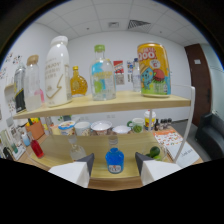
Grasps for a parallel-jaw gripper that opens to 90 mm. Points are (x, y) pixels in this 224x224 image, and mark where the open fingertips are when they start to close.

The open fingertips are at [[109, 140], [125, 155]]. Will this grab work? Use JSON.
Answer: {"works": true}

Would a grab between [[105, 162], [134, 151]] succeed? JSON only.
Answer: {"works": false, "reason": "misses"}

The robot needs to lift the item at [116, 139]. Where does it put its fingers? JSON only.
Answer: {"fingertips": [[100, 154], [128, 146]]}

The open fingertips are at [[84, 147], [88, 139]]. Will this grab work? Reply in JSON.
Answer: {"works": false, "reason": "finger_hits_object"}

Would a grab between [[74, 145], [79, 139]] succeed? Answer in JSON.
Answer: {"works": false, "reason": "finger_hits_object"}

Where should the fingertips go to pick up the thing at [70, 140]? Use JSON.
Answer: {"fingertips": [[72, 152], [78, 143]]}

